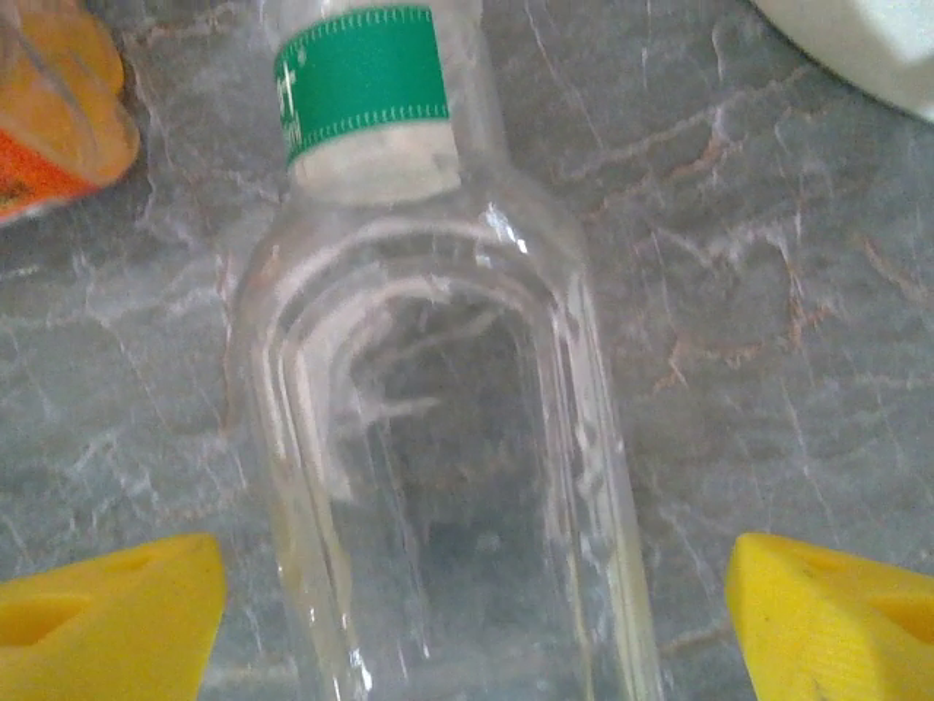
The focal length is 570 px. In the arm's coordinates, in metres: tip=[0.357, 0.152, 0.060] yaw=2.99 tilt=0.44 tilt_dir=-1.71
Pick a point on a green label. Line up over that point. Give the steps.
Green label: at (361, 69)
Where the gripper would land: (475, 490)
Error right in the image ≈ -0.017 m
Error up in the image ≈ 0.077 m
Image right, in the arm's axes = (cos(yaw), sin(yaw)) = (cos(2.99), sin(2.99)) = (-0.989, 0.151)
Image up, in the arm's axes = (-sin(yaw), cos(yaw)) = (-0.151, -0.989)
Move = error right · image right + error up · image up = -0.017 · (-0.989, 0.151) + 0.077 · (-0.151, -0.989) = (0.005, -0.079) m
New position = tip + move = (0.357, 0.152) + (0.005, -0.079) = (0.362, 0.073) m
Length of the move = √(0.005² + (-0.079)²) = 0.079 m
Already lined up (within 0.02 m)? 0.079 ≥ 0.02, so no
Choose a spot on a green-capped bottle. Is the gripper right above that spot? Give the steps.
Green-capped bottle: at (426, 383)
Where the gripper would land: (475, 490)
Error right in the image ≈ -0.011 m
Error up in the image ≈ 0.026 m
Image right, in the arm's axes = (cos(yaw), sin(yaw)) = (cos(2.99), sin(2.99)) = (-0.989, 0.151)
Image up, in the arm's axes = (-sin(yaw), cos(yaw)) = (-0.151, -0.989)
Move = error right · image right + error up · image up = -0.011 · (-0.989, 0.151) + 0.026 · (-0.151, -0.989) = (0.007, -0.027) m
New position = tip + move = (0.357, 0.152) + (0.007, -0.027) = (0.364, 0.125) m
Length of the move = √(0.007² + (-0.027)²) = 0.028 m
Lined up (within 0.02 m)? 0.028 ≥ 0.02, so no
